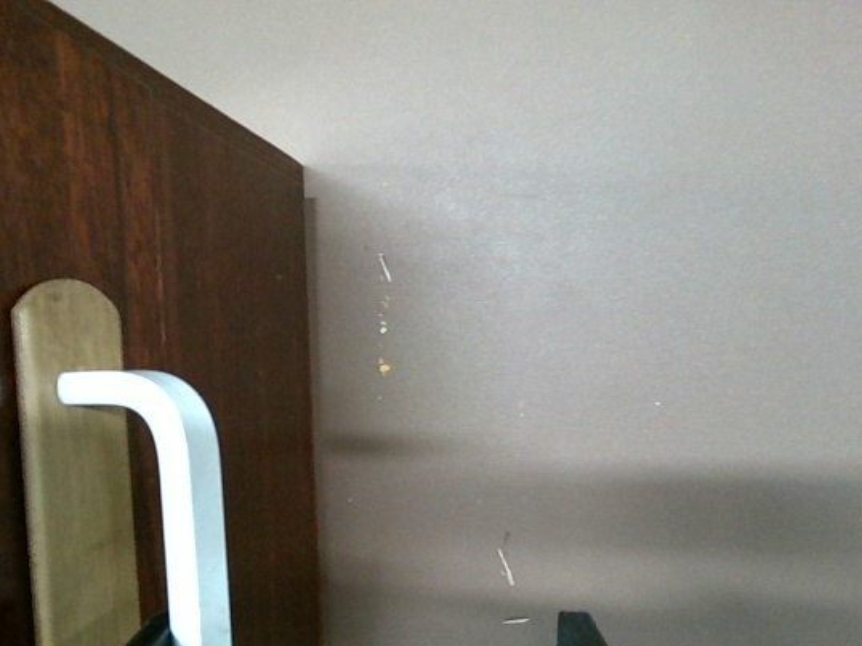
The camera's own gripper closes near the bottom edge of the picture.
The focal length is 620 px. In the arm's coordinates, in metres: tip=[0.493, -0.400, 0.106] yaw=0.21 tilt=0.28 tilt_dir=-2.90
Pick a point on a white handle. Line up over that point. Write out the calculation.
White handle: pixel (173, 409)
Spot straight below the gripper: (465, 505)
Offset right in the picture ≈ -0.031 m
Offset up in the picture ≈ 0.062 m
Picture right, in the arm's axes = (cos(yaw), sin(yaw)) = (cos(0.21), sin(0.21)) = (0.978, 0.208)
Picture up, in the arm's axes = (-sin(yaw), cos(yaw)) = (-0.208, 0.978)
Move = offset right × picture right + offset up × picture up = -0.031 × (0.978, 0.208) + 0.062 × (-0.208, 0.978) = (-0.043, 0.054) m
Target = tip + move = (0.493, -0.400) + (-0.043, 0.054) = (0.450, -0.346) m
Distance to move = √((-0.043)² + 0.054²) = 0.069 m
Lined up already (within 0.02 m)? 0.069 ≥ 0.02, so no
